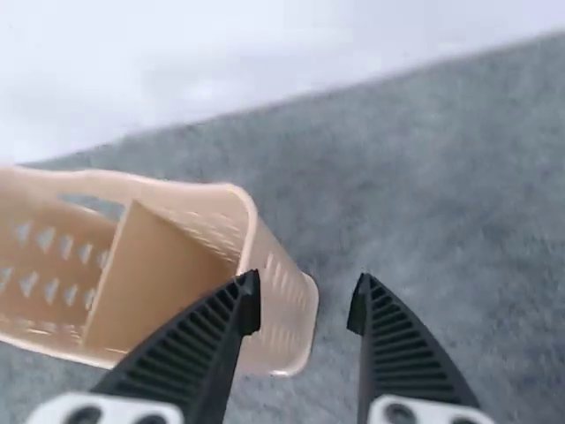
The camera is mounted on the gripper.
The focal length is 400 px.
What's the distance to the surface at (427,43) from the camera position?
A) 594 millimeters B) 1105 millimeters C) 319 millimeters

C

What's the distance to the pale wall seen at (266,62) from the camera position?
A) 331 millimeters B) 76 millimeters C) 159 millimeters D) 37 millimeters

A

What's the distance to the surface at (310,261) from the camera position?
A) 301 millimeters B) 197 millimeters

A

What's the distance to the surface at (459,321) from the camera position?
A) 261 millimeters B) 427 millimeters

A

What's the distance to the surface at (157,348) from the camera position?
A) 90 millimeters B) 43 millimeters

A

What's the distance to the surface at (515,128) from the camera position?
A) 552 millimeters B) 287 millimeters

B

